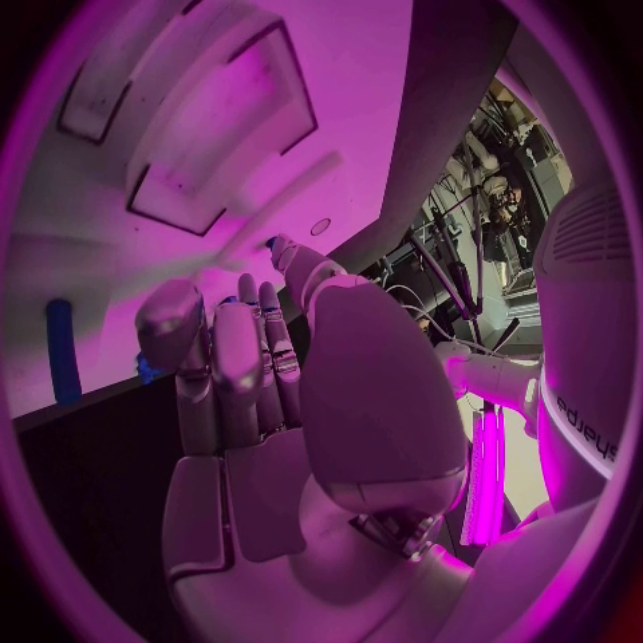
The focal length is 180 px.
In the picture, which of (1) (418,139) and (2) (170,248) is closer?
(2) (170,248)

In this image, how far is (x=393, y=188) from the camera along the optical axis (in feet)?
0.617

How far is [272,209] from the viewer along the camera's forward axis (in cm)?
11.2

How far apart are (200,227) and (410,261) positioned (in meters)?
1.567

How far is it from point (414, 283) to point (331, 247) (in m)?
1.366

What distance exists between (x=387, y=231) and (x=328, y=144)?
30.8cm

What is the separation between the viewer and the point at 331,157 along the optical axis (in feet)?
0.331

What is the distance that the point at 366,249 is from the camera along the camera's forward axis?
1.283 feet

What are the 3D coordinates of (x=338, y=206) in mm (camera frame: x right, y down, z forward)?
(20, -87, 160)

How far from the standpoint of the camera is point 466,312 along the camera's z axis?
1.818 feet

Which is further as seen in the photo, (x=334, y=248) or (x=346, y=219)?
(x=334, y=248)

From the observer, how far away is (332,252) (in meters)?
0.275

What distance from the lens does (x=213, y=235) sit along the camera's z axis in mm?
103

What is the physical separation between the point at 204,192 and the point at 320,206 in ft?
0.336

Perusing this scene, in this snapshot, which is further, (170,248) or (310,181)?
(310,181)

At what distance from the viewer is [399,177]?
0.173m

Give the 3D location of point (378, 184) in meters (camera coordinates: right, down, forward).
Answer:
(0.065, -0.115, 0.163)
